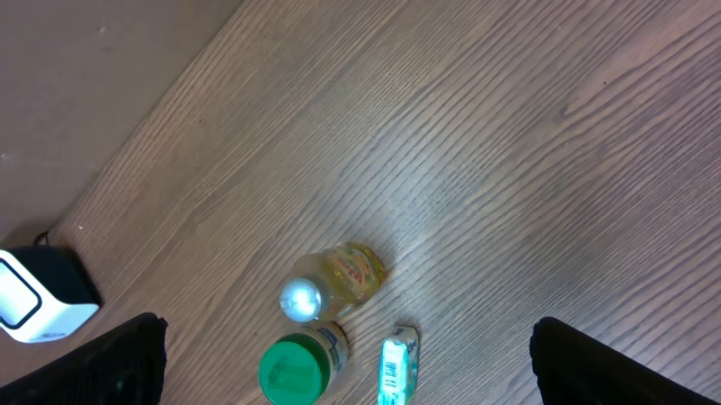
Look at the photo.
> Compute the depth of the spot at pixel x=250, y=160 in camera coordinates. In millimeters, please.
That's 454 millimeters.
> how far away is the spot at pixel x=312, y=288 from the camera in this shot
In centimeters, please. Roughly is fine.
About 25 centimeters from the camera.
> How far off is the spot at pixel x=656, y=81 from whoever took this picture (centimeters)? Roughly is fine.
Somewhere near 34 centimeters.
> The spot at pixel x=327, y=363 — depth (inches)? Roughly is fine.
Its depth is about 14 inches.
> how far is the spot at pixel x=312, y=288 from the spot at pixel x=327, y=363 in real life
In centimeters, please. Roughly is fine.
approx 14 centimeters
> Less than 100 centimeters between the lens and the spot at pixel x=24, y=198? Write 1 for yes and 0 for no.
1
